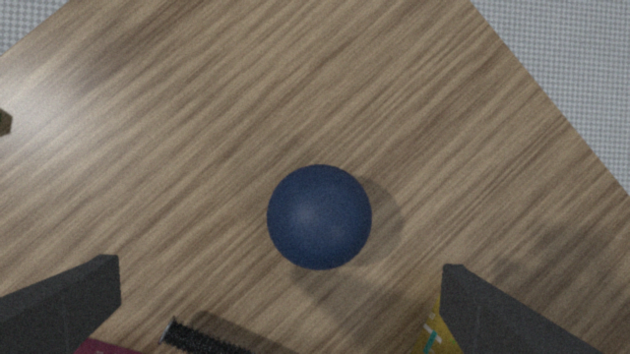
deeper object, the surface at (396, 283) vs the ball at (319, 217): surface at (396, 283)
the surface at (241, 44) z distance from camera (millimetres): 213
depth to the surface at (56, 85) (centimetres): 20.2
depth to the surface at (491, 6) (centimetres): 117.9
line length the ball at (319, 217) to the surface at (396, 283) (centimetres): 9.0
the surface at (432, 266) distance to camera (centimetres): 22.6
